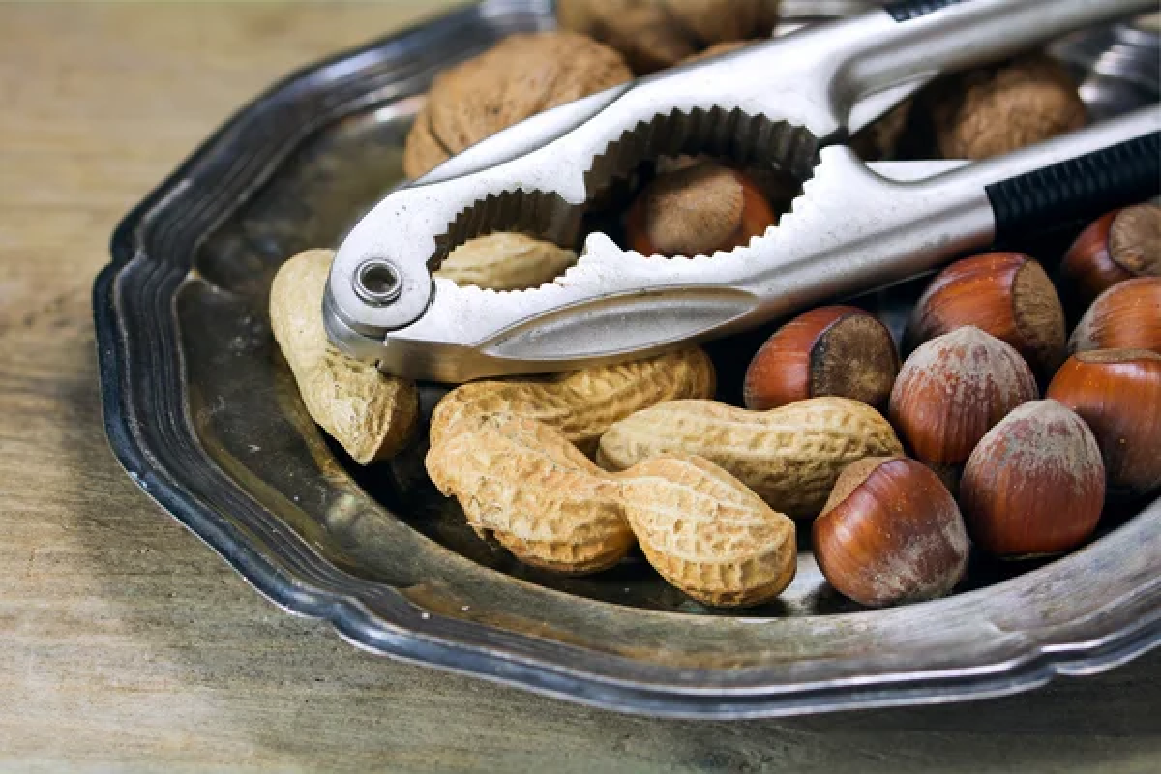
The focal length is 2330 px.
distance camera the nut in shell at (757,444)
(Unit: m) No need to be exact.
0.29

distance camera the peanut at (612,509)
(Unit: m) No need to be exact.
0.28

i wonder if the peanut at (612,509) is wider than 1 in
No

